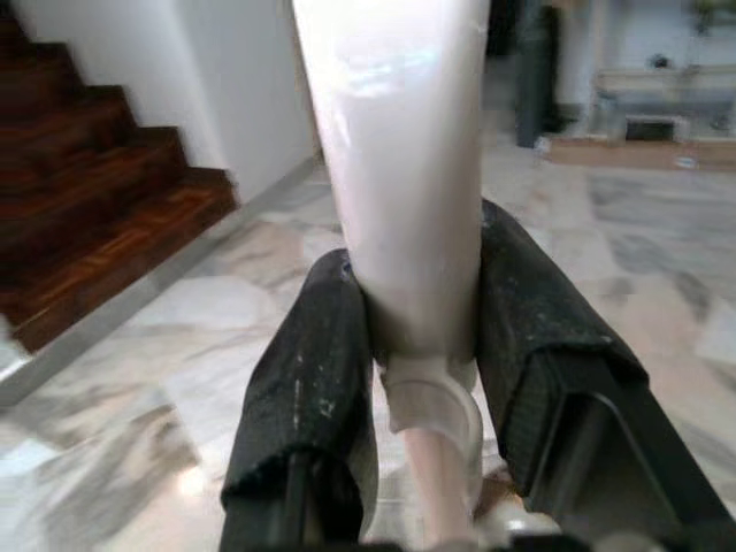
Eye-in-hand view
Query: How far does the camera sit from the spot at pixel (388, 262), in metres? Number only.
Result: 0.069
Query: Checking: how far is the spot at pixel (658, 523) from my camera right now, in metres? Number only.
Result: 0.077
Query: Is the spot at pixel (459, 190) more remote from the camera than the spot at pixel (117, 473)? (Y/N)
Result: N.
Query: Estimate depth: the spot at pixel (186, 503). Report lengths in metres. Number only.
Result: 0.920
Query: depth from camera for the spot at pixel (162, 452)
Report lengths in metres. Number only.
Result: 1.025
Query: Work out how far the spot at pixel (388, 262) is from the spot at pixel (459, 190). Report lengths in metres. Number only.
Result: 0.015
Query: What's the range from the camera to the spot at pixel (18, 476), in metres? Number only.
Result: 1.031
